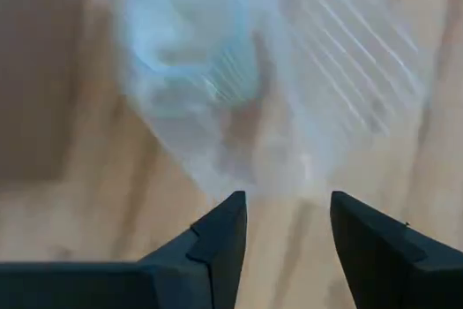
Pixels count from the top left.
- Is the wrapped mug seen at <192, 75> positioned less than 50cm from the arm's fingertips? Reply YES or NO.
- YES
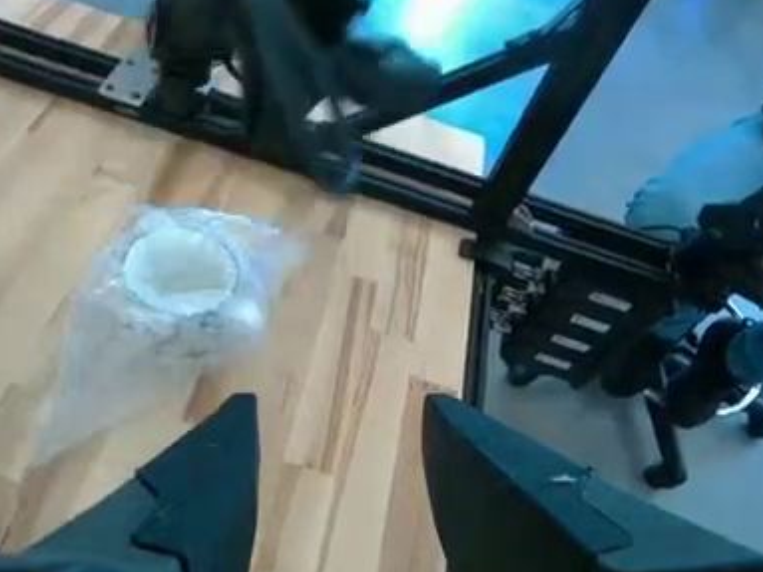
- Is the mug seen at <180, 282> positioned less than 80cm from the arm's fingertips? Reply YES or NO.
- YES
